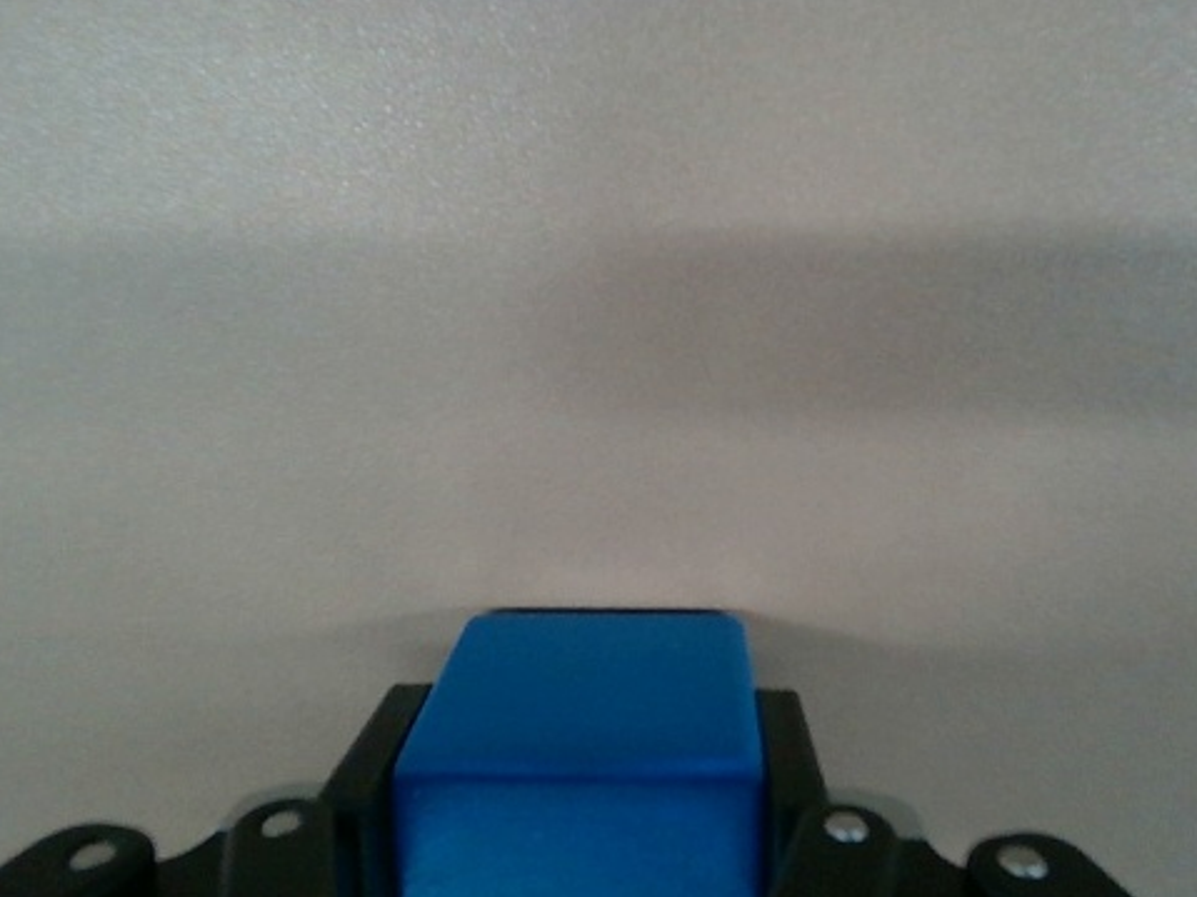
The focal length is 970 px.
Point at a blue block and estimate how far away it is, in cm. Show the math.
Position in the image: (583, 755)
Endpoints: (396, 799), (763, 799)
Apparent size = 763 - 396 = 367 px
Real size ≈ 4.7 cm
Depth = focal length × real size / apparent size = 970 × 4.7 / 367 = 12.4 cm
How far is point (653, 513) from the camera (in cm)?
16.8
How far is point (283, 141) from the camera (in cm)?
16.0
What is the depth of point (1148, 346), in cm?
15.8
